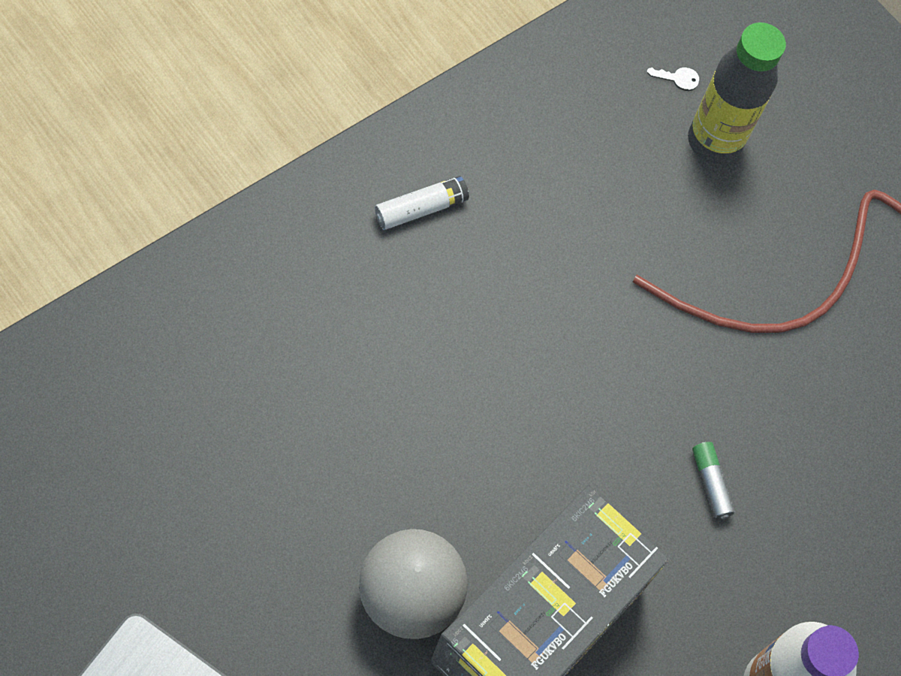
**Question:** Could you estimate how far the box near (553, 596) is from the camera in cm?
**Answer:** Around 92.6 cm

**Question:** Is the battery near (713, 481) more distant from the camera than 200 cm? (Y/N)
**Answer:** N

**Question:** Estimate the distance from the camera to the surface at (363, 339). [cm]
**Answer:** Around 106.3 cm

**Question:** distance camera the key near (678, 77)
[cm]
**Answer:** Around 117.2 cm

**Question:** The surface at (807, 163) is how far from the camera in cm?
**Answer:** Around 115.6 cm

